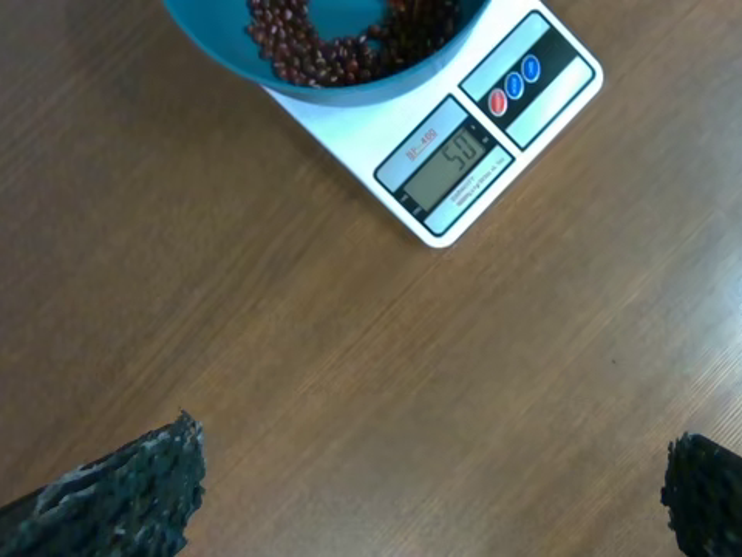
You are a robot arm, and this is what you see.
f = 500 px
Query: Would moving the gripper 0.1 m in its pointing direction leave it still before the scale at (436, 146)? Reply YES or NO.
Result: YES
